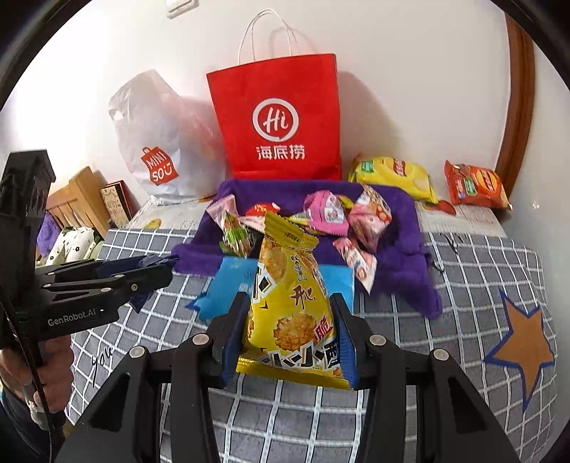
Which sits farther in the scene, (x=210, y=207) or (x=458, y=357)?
(x=210, y=207)

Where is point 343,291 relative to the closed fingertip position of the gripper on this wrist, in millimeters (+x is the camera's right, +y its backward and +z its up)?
(52, -80, -12)

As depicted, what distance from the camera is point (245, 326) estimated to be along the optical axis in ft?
0.307

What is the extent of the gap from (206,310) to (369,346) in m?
0.186

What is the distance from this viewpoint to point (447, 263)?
271mm

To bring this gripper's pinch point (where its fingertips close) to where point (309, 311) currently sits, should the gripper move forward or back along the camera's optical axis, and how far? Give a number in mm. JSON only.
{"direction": "back", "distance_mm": 41}

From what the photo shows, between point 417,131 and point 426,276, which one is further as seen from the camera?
point 417,131

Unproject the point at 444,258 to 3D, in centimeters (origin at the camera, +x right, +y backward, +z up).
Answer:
(23.9, -27.7, -2.5)

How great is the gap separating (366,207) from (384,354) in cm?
24.2

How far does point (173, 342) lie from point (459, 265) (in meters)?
0.427

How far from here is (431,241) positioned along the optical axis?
0.301 metres

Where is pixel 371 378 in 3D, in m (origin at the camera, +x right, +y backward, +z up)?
(0.028, -0.061, -0.047)

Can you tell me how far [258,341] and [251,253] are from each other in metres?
0.224

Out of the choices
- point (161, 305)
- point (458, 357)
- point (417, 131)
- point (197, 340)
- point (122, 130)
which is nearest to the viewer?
point (197, 340)

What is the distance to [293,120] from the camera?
1.131 feet

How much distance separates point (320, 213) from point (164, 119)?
34.7 cm

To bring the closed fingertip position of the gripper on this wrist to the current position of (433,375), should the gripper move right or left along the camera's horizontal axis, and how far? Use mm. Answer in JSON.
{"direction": "right", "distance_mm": 48}

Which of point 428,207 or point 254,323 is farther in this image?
point 428,207

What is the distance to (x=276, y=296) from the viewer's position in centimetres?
8.6

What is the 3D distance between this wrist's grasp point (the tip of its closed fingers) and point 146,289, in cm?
10.8

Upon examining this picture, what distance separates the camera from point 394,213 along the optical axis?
0.341 m

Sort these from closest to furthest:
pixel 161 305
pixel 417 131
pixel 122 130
pixel 161 305 < pixel 122 130 < pixel 417 131

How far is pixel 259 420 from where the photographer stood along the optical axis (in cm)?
16.7

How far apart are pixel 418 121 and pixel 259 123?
0.356 m

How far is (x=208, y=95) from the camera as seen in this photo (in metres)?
0.418

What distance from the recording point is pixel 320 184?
400mm

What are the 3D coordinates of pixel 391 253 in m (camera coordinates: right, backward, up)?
(0.148, -0.296, -0.016)
